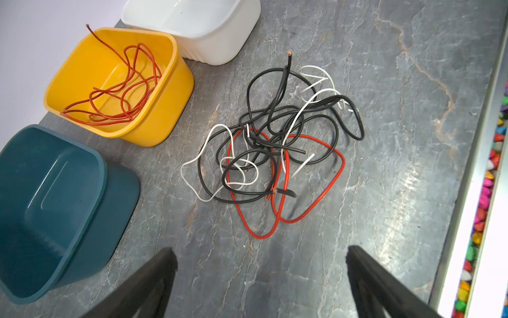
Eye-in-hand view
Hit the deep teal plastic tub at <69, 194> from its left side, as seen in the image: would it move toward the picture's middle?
Yes.
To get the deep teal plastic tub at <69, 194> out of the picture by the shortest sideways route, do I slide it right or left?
Left.
